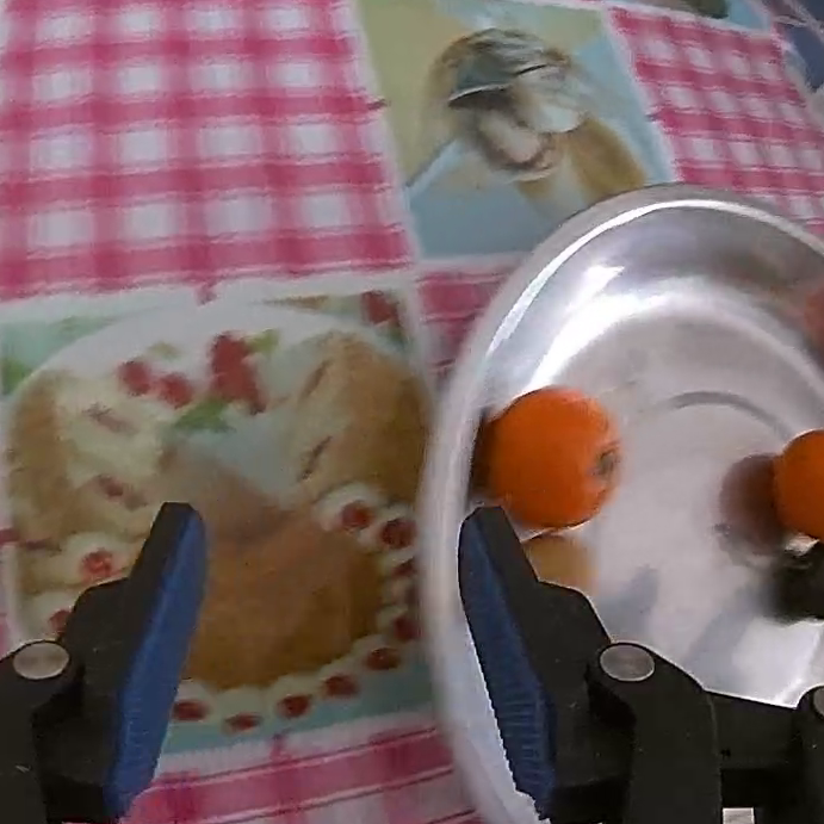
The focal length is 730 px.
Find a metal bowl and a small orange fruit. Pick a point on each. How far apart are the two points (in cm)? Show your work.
Metal bowl: pixel (719, 332), depth: about 22.9 cm
Small orange fruit: pixel (553, 456), depth: about 16.8 cm
Gap in the image plane: about 8.7 cm
Depth gap = 22.9 - 16.8 = 6.1 cm
Straight-line distance = sqrt(gap in the image plane^2 + depth gap^2) = sqrt(8.7^2 + 6.1^2) = 10.6 cm
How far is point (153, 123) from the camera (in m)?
0.216
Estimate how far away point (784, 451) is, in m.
0.205
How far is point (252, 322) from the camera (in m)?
0.198
